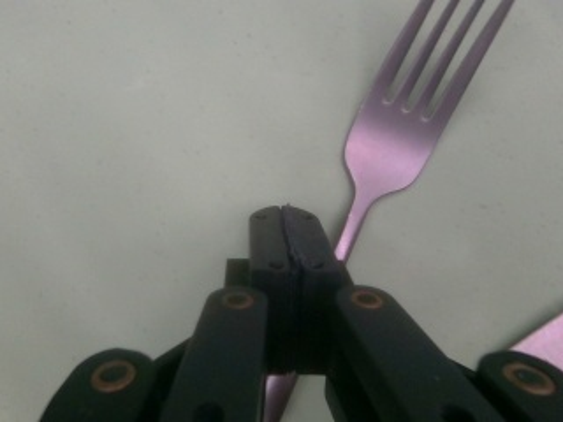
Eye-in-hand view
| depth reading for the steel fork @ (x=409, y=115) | 11.8 centimeters |
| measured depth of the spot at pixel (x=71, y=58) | 11.7 centimeters |
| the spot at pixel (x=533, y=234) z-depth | 11.7 centimeters |
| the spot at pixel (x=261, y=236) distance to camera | 8.5 centimeters |
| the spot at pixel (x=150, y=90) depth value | 11.8 centimeters |
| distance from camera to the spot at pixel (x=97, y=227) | 11.4 centimeters |
